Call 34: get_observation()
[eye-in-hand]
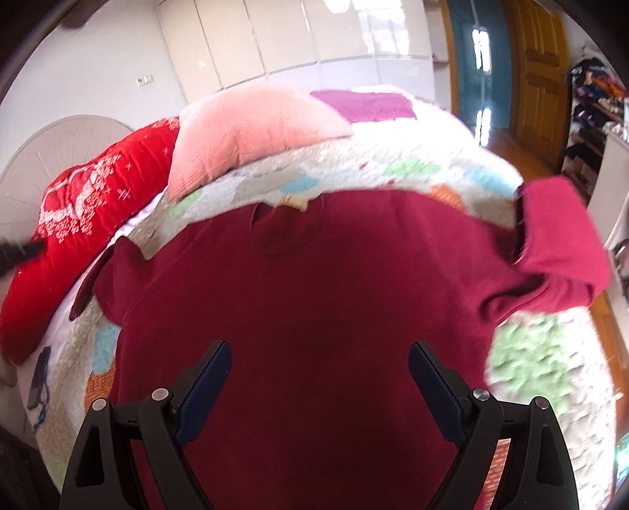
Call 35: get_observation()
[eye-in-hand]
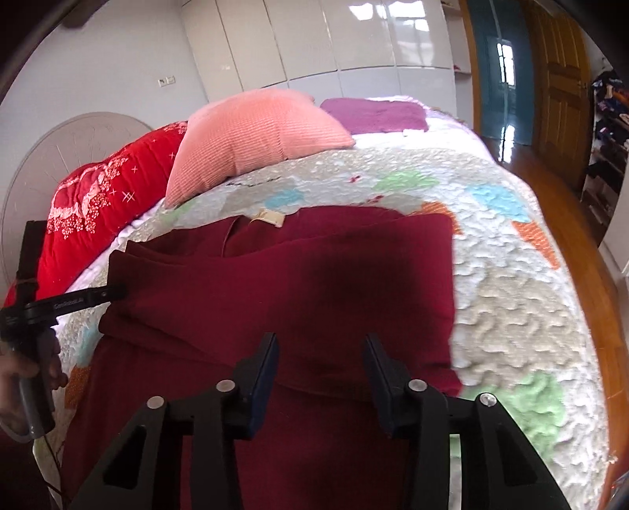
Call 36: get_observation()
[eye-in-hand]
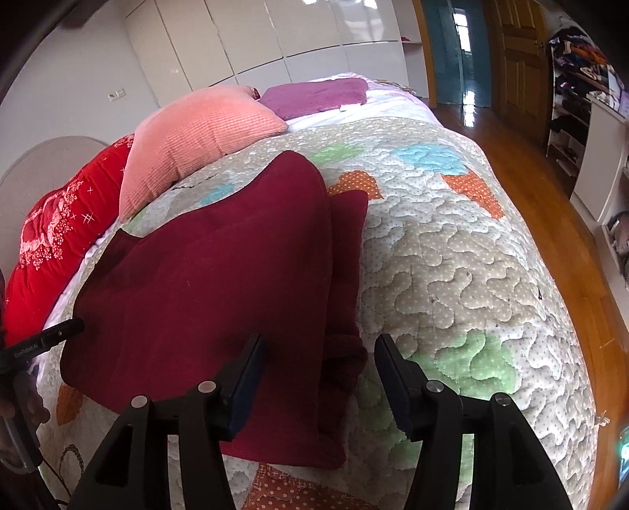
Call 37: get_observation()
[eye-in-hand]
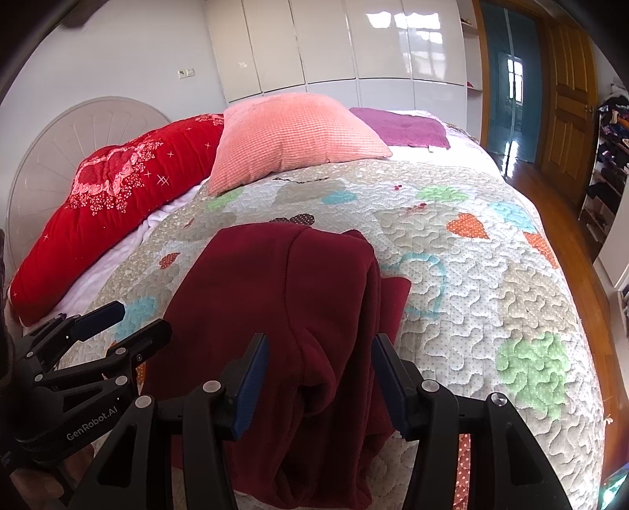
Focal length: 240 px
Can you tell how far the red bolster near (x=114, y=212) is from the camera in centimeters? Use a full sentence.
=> The distance between the lens and the red bolster near (x=114, y=212) is 41.7 cm.
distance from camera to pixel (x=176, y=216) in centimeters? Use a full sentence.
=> In this image, the depth of pixel (x=176, y=216) is roughly 47.2 cm.
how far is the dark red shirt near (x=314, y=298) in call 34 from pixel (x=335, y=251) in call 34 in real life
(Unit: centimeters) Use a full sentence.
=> A straight line from pixel (x=335, y=251) in call 34 to the dark red shirt near (x=314, y=298) in call 34 would be 5.6 cm long.
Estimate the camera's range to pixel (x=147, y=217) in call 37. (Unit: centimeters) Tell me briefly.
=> The scene depth at pixel (x=147, y=217) in call 37 is 52.9 cm.
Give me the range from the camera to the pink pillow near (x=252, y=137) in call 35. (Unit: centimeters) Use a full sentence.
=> Relative to the camera, the pink pillow near (x=252, y=137) in call 35 sits at a depth of 39.8 cm.
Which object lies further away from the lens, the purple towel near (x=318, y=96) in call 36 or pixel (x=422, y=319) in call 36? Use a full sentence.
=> Of the purple towel near (x=318, y=96) in call 36 and pixel (x=422, y=319) in call 36, the camera is farther from the purple towel near (x=318, y=96) in call 36.
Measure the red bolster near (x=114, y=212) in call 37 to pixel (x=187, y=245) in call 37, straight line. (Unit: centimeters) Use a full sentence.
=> The segment joining the red bolster near (x=114, y=212) in call 37 and pixel (x=187, y=245) in call 37 has a length of 28.2 cm.
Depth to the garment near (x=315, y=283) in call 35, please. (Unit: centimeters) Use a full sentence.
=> The camera is separated from the garment near (x=315, y=283) in call 35 by 18.1 cm.
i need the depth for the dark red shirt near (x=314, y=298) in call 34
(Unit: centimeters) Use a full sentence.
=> The dark red shirt near (x=314, y=298) in call 34 lies at roughly 20.2 cm from the camera.
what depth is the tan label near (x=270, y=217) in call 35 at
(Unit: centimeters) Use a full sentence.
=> From where the picture was taken, the tan label near (x=270, y=217) in call 35 is about 28.8 cm away.
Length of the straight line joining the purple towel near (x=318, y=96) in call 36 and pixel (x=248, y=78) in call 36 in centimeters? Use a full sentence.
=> The straight-line distance between the purple towel near (x=318, y=96) in call 36 and pixel (x=248, y=78) in call 36 is 142.8 cm.
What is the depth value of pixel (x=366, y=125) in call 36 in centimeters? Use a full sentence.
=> The estimated depth of pixel (x=366, y=125) in call 36 from the camera is 35.9 cm.
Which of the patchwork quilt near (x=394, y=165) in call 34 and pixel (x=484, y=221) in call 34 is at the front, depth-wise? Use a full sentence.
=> Comparing the patchwork quilt near (x=394, y=165) in call 34 with pixel (x=484, y=221) in call 34, the nearer to the camera is pixel (x=484, y=221) in call 34.
